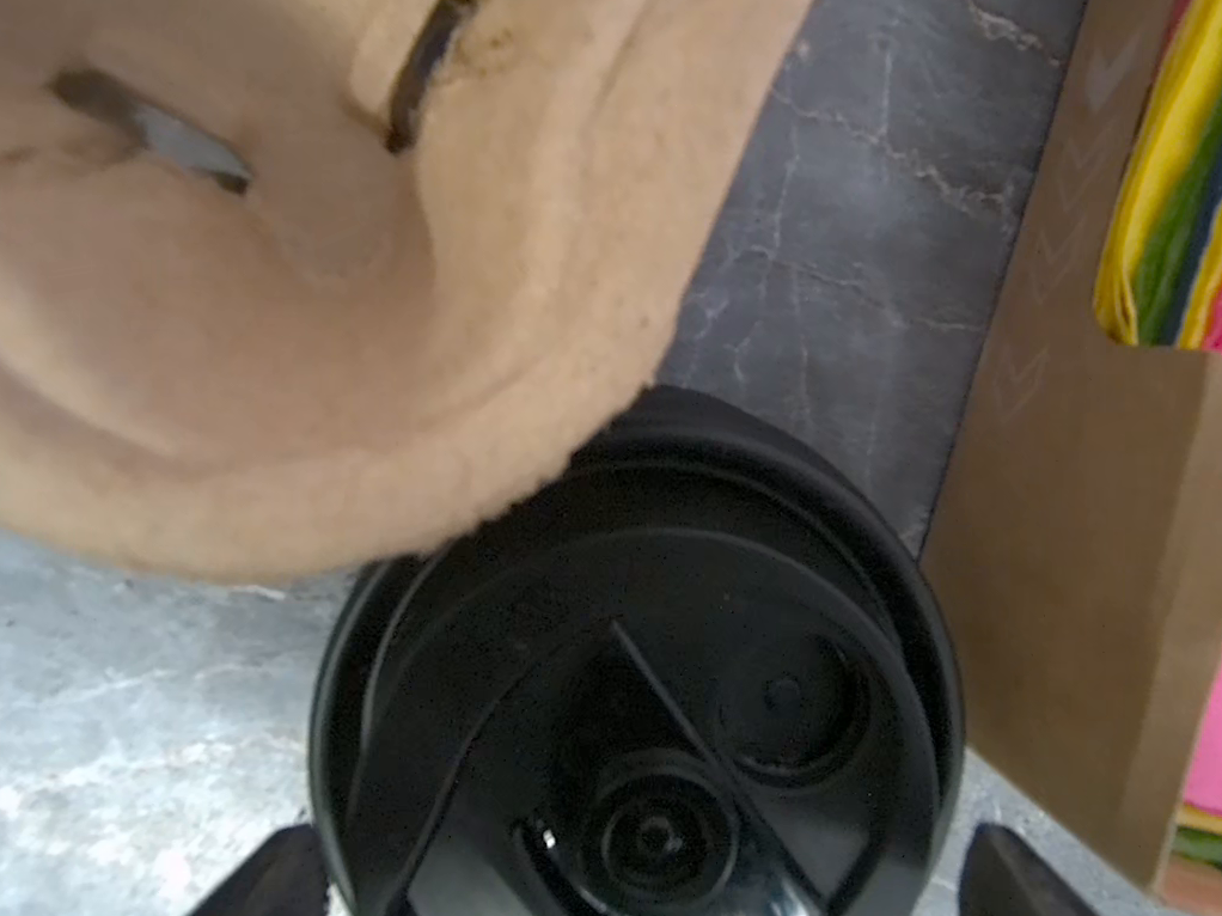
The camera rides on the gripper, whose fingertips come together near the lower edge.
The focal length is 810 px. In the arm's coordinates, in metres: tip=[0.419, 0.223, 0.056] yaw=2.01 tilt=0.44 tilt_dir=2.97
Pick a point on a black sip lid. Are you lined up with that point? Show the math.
Black sip lid: at (640, 732)
Going straight down, the gripper lands at: (628, 865)
Error right in the picture: about 0.001 m
Error up in the picture: about 0.015 m
Picture right, in the arm's axes = (cos(yaw), sin(yaw)) = (cos(2.01), sin(2.01)) = (-0.425, 0.905)
Picture up, in the arm's axes = (-sin(yaw), cos(yaw)) = (-0.905, -0.425)
Move = error right * picture right + error up * picture up = 0.001 * (-0.425, 0.905) + 0.015 * (-0.905, -0.425) = (-0.014, -0.005) m
Goal = tip + move = (0.419, 0.223) + (-0.014, -0.005) = (0.405, 0.218) m
Length of the move = sqrt((-0.014)^2 + (-0.005)^2) = 0.015 m
Lined up (within 0.02 m)? 0.015 < 0.02, so yes
